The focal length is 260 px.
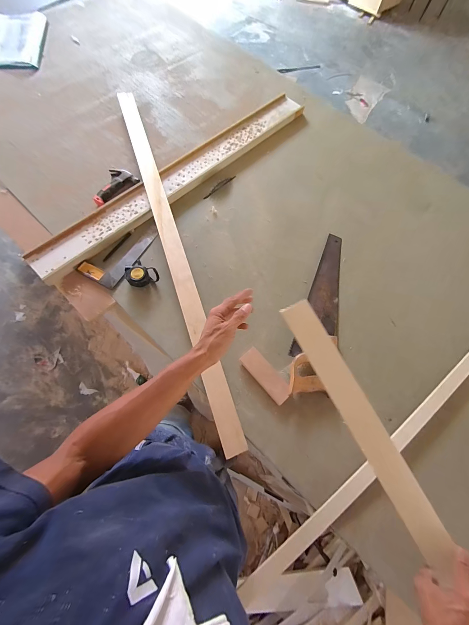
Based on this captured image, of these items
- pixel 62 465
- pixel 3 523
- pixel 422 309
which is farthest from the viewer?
pixel 422 309

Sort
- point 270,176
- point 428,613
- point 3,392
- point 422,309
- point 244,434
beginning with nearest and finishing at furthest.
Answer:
point 428,613 → point 244,434 → point 422,309 → point 270,176 → point 3,392

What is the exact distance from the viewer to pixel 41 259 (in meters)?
0.715

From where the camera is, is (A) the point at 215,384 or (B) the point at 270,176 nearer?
(A) the point at 215,384

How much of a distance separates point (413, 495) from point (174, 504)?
1.347 ft

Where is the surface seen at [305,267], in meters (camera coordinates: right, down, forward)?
(0.220, -0.138, 0.784)

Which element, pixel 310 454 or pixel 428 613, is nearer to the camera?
pixel 428 613

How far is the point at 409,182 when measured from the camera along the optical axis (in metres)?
0.911

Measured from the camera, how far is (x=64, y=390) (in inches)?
52.10

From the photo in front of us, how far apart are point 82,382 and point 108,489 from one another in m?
1.228

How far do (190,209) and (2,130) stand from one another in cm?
70.4

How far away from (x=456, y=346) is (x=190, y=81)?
1.368 m

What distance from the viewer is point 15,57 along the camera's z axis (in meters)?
0.963

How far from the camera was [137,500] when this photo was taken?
31.3 cm

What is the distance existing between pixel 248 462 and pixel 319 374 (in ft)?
3.138

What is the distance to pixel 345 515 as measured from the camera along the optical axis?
1.803ft

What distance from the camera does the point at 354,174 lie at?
0.910 m

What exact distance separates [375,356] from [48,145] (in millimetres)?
1222

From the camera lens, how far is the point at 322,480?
59.0 cm

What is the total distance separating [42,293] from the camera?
1477 mm

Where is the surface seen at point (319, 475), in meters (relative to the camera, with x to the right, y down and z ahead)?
(0.199, 0.379, 0.594)

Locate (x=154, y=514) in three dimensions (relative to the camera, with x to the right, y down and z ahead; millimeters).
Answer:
(-95, 239, 302)
